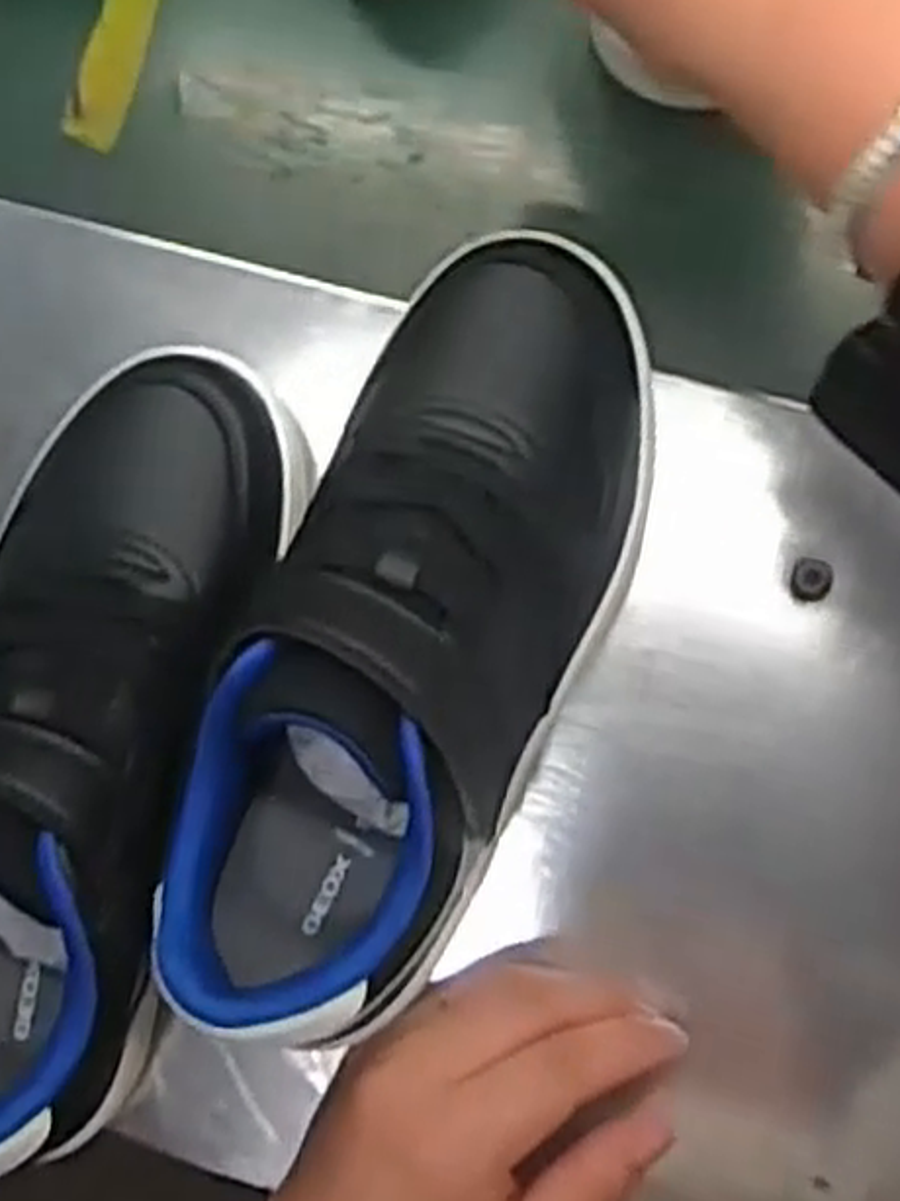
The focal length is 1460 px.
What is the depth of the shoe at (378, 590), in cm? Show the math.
Edge pixels: (602, 259), (211, 1036)
Real size parallel to the image plane ≈ 22.7 cm
Apparent size = √((602 - 211)² + (1036 - 259)²) = 870 px
Depth = focal length × real size / apparent size = 1460 × 22.7 / 870 = 38.1 cm
